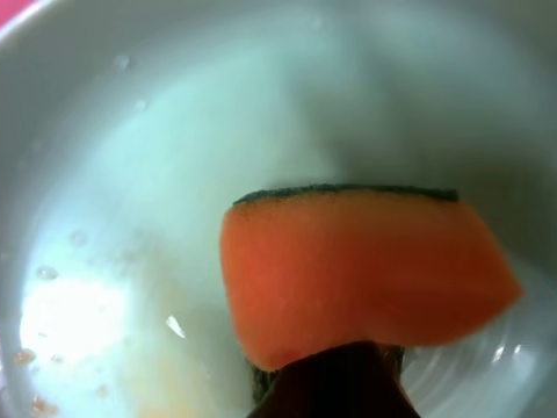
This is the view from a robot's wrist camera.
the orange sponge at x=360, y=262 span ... 0.075 m.
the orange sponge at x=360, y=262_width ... 0.041 m.
